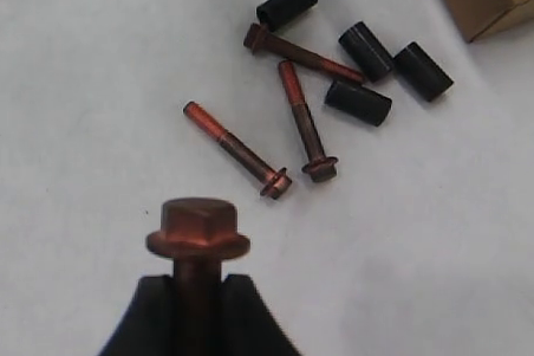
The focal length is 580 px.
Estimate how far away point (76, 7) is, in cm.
35.8
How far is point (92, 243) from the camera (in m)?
0.321
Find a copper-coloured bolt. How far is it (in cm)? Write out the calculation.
Position in the image: (321, 167)
Opposite edges: (281, 80), (327, 180)
Apparent span = √((327 − 281)² + (180 − 80)²) = 110 px
Physical span ≈ 6.7 cm
Distance from the camera = focal length × physical span / apparent span = 580 × 6.7 / 110 = 35.3 cm
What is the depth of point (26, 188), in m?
0.328
